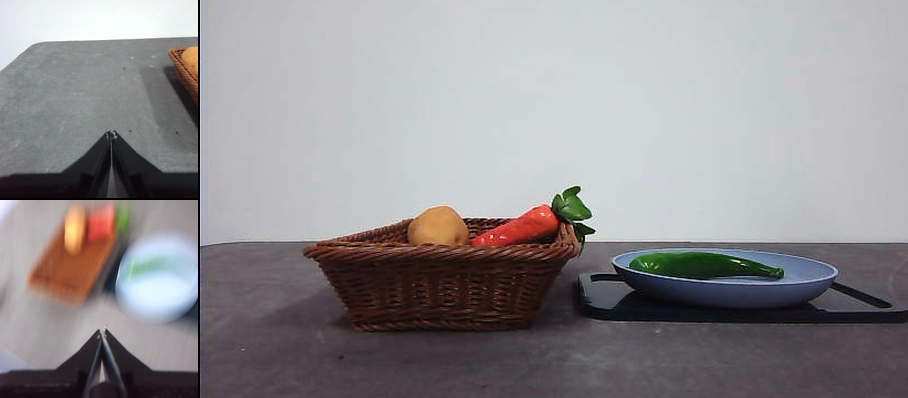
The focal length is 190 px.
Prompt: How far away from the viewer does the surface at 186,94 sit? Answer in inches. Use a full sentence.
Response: From where the picture was taken, the surface at 186,94 is about 14.7in away.

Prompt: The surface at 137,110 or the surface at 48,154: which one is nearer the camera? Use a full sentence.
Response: Looking at the surface at 137,110 and the surface at 48,154, what sits nearer the lens is the surface at 48,154.

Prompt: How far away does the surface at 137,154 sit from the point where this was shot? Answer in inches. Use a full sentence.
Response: Measured from the camera, the surface at 137,154 is 3.7in away.

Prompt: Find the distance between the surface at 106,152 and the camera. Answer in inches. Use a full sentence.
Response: In this image, the depth of the surface at 106,152 is roughly 4.1in.

